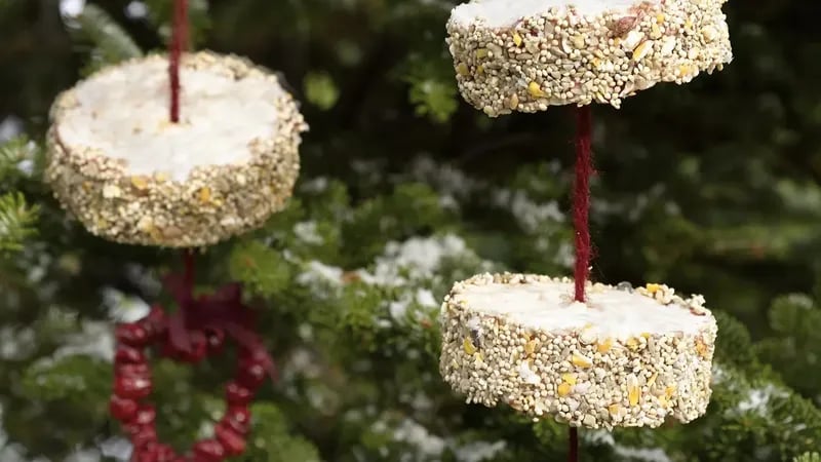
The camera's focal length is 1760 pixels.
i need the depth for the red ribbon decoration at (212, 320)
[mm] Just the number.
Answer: 598
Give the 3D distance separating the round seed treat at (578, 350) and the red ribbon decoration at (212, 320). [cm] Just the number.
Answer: 17.1
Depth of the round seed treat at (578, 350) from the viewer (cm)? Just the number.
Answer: 46.8
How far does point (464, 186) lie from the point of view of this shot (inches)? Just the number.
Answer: 29.2
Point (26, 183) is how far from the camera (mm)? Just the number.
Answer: 624
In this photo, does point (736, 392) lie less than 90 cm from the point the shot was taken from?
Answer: Yes
